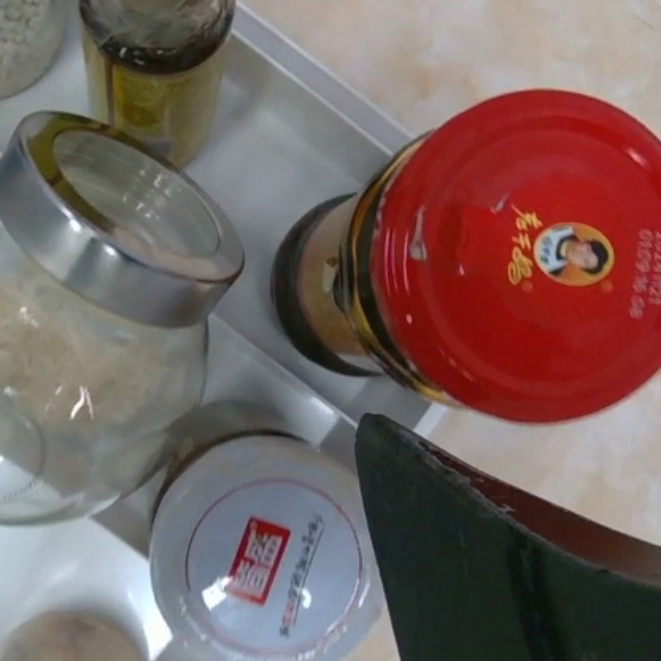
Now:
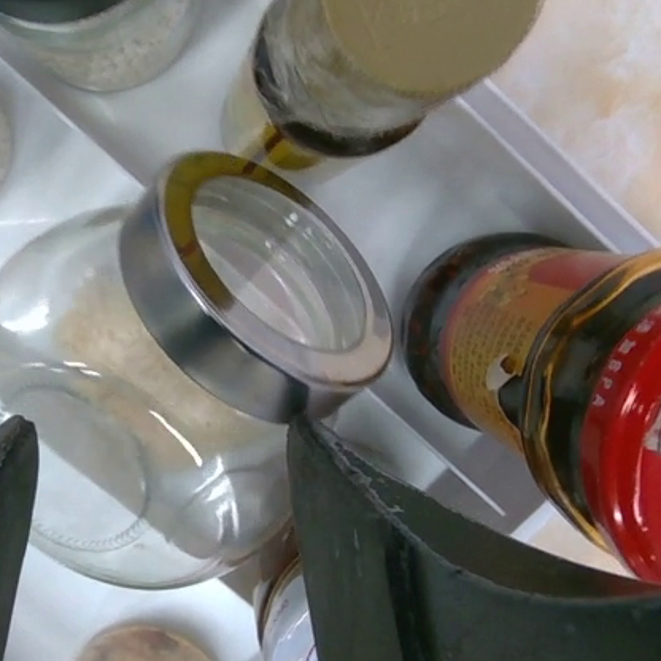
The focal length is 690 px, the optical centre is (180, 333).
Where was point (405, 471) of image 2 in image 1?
[298, 424]
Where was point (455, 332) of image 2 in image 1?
[304, 266]
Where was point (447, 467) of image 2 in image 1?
[339, 415]
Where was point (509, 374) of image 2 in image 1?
[334, 268]
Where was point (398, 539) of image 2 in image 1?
on the gripper
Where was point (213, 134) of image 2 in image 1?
hidden
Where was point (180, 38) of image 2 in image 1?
[47, 47]
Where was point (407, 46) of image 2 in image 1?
out of view
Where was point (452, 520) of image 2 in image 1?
on the gripper
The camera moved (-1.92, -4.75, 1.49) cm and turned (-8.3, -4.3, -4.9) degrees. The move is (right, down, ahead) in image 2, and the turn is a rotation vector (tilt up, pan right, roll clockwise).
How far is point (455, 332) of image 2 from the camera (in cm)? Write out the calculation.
Same point in image 1: (304, 266)
Lens distortion: small
Corrected for the turn = (304, 266) rotated by (8.3, 4.3, 4.9) degrees = (372, 175)
Parallax in y = 175 - 332 = -157 px
Pixels from centre = 175 - 333 = -158 px
Depth = (focal length * move down - pixels from centre * move ahead) / parallax = (690 * (-4.75) - (-158) * 1.49) / (-157) = (-3277.5 - (-235.42)) / (-157) = -3042.08 / (-157) = 19.4 cm
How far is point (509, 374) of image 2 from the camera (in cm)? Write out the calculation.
Same point in image 1: (334, 268)
Lens distortion: small
Corrected for the turn = (334, 268) rotated by (8.3, 4.3, 4.9) degrees = (403, 179)
Parallax in y = 179 - 374 = -195 px
Pixels from centre = 179 - 333 = -154 px
Depth = (focal length * move down - pixels from centre * move ahead) / parallax = (690 * (-4.75) - (-154) * 1.49) / (-195) = (-3277.5 - (-229.46)) / (-195) = -3048.04 / (-195) = 15.6 cm
